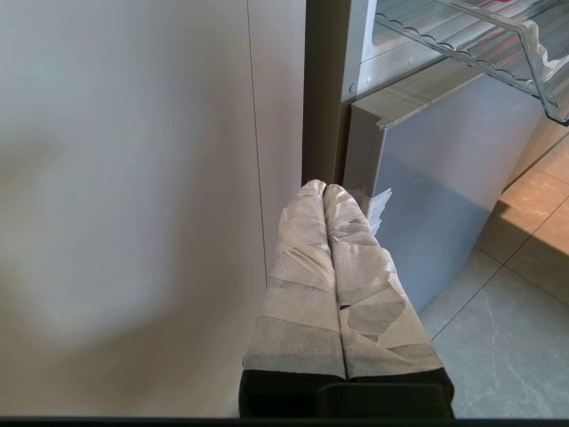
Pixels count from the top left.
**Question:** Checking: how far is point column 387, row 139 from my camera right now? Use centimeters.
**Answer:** 40 cm

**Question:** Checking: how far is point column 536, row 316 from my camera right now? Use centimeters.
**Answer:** 108 cm

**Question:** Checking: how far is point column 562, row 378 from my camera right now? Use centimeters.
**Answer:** 96 cm

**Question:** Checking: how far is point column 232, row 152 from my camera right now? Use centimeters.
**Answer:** 38 cm

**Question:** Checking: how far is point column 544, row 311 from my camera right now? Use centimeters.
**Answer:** 110 cm

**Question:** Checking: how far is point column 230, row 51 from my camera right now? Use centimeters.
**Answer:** 32 cm

